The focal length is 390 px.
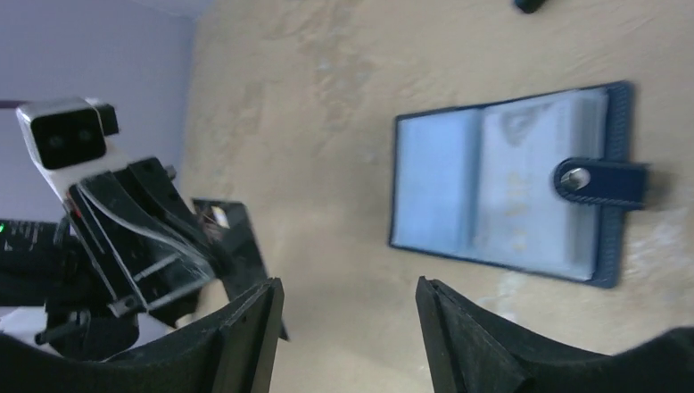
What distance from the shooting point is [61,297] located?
1.020 ft

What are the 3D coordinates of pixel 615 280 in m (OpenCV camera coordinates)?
(0.132, 0.041, 0.185)

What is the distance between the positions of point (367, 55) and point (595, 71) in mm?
203

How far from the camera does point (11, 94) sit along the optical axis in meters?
0.692

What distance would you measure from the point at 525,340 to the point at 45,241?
0.351 meters

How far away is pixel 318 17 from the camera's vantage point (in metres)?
0.433

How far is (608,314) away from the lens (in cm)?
18.7

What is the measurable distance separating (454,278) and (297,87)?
0.301 metres

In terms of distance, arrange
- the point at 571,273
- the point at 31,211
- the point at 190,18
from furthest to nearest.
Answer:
the point at 190,18, the point at 31,211, the point at 571,273

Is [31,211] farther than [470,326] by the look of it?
Yes

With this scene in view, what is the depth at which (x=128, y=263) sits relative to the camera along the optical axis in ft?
0.877

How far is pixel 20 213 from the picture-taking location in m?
0.704

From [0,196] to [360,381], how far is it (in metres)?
0.736

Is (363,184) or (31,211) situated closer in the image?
(363,184)

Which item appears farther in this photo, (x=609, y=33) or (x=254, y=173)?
(x=254, y=173)

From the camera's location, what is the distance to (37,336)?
1.081 ft

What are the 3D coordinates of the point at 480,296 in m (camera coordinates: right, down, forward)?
(0.085, 0.064, 0.244)

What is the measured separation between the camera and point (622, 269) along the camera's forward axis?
0.184 meters

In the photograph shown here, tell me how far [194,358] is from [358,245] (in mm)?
279

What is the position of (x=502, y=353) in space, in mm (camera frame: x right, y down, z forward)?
(29, 29, 70)

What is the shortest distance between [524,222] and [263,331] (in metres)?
0.161

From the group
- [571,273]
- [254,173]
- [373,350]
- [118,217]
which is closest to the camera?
[571,273]

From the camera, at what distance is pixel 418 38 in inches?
12.13
